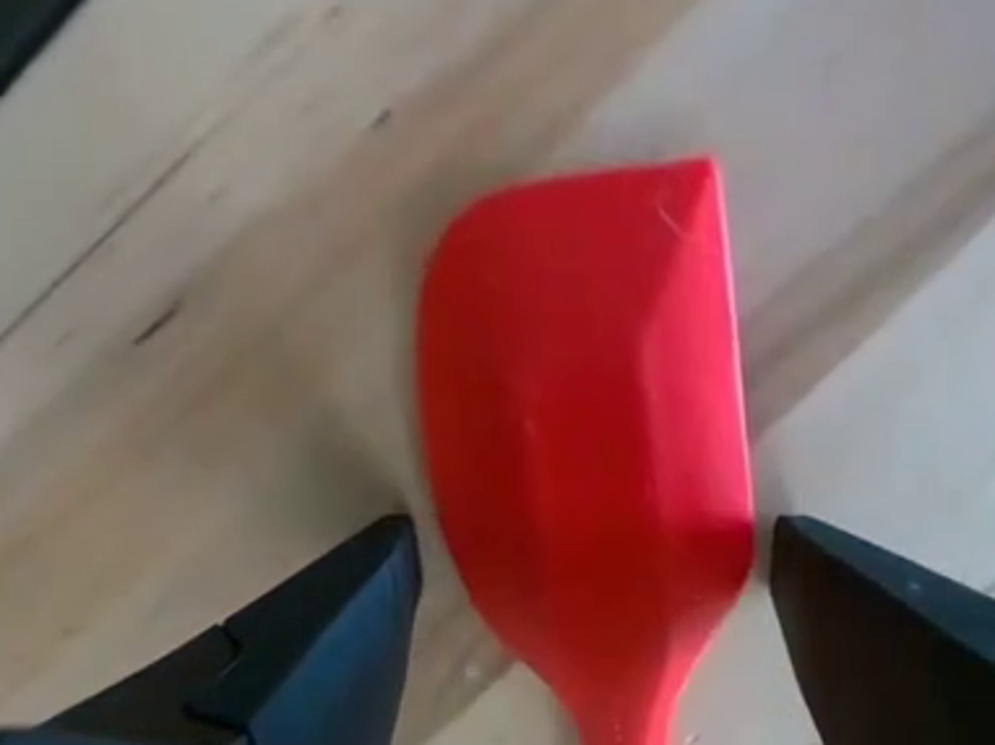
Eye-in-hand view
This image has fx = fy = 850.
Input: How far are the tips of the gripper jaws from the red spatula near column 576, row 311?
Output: 1.3 in
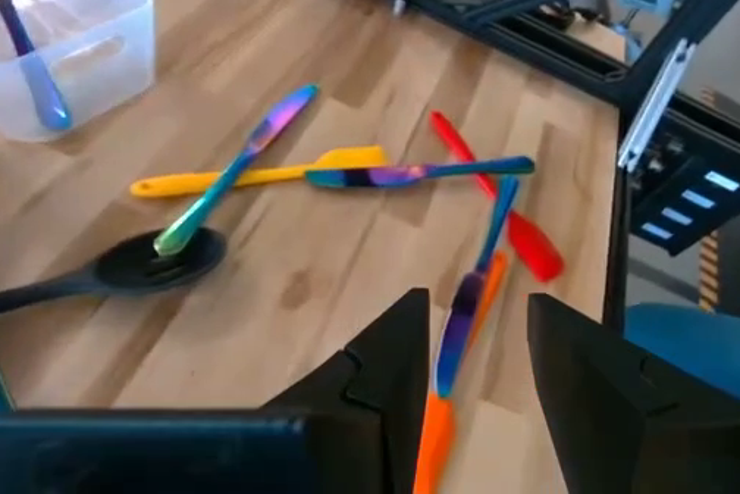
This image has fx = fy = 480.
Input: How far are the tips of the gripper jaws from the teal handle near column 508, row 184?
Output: 14.9 in
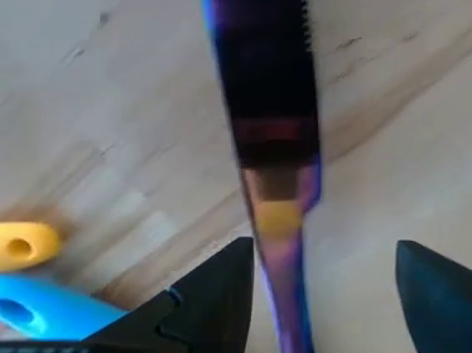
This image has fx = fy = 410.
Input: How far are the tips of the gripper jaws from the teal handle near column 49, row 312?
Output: 3.4 in
